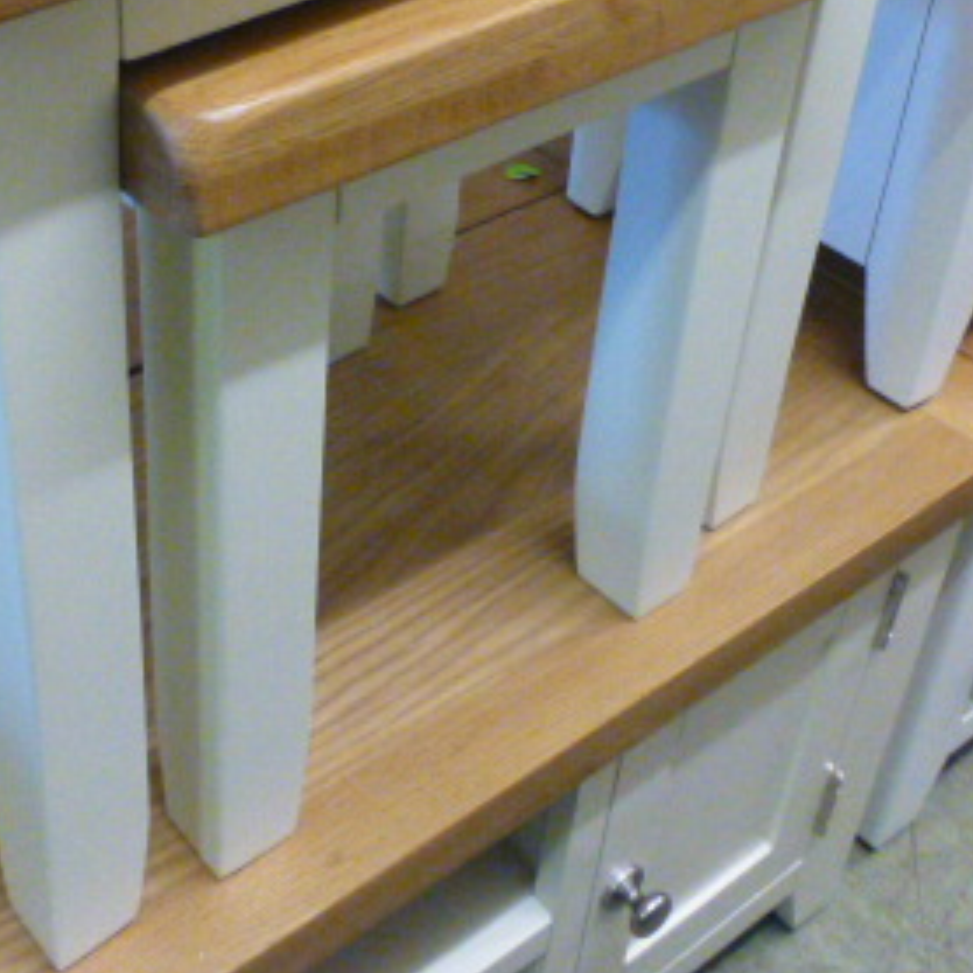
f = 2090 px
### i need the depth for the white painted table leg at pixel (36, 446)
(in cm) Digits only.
83.9

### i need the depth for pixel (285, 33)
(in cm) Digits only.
84.0

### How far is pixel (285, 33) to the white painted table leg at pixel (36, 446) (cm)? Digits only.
19.4

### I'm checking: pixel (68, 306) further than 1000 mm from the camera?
No.

